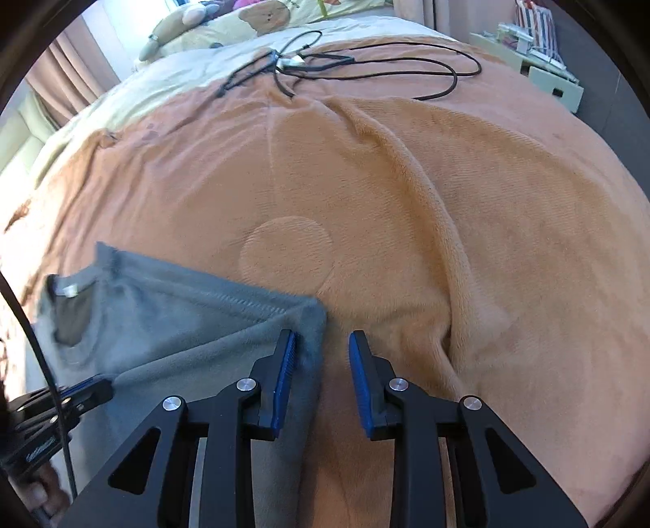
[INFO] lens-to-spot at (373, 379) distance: 82 mm
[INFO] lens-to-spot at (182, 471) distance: 49 mm
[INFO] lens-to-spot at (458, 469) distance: 52 mm
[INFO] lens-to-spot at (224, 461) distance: 48 mm
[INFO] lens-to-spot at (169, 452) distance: 48 mm
